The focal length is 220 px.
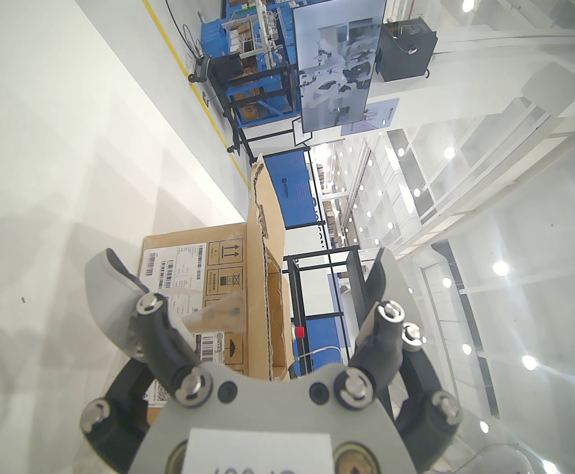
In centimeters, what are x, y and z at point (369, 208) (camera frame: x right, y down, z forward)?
(251.0, -87.6, 568.4)

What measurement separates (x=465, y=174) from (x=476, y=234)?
4.012 ft

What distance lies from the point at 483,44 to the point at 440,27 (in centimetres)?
70.7

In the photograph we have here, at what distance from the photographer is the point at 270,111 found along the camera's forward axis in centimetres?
304.7

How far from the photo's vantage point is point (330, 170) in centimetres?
536.1

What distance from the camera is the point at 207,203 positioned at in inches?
21.35

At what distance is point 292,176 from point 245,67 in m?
1.69

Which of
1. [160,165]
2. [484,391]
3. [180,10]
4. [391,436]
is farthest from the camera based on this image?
[484,391]

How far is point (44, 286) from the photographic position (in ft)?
0.57

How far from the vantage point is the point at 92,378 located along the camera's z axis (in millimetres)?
202

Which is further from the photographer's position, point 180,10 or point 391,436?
point 180,10

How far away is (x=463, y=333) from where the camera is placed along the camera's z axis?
4.23 m

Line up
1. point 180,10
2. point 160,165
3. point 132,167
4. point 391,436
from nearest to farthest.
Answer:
point 391,436, point 132,167, point 160,165, point 180,10

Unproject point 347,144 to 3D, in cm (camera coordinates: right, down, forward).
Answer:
(171.1, -226.3, 499.7)

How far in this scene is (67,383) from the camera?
0.584 feet

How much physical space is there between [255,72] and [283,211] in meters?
1.91

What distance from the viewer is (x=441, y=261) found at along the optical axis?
15.494ft

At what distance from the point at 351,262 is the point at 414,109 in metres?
3.49

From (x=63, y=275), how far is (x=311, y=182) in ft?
12.39

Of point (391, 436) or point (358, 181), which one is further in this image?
point (358, 181)

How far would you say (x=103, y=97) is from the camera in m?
0.26

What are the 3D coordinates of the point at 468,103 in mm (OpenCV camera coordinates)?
(3007, -2144, 3085)

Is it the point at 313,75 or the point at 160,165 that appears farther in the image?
the point at 313,75
